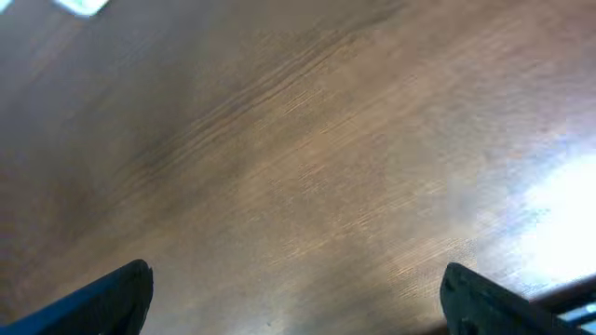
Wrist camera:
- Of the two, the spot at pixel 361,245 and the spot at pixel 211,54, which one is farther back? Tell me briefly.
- The spot at pixel 211,54, by depth.
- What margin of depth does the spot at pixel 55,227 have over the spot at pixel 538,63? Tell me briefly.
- 18.8 cm, approximately.
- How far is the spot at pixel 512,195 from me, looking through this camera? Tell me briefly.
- 28.5 cm, roughly.
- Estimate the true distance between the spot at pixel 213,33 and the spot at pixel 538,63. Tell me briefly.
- Best guess: 35.9 cm.
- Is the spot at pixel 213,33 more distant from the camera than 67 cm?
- Nope.
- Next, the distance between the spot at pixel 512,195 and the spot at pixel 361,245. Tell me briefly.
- Just about 15.2 cm.
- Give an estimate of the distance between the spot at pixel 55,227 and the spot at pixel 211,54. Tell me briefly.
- Straight line: 36.9 cm.
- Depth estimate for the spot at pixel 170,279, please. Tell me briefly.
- Close to 40.0 cm.
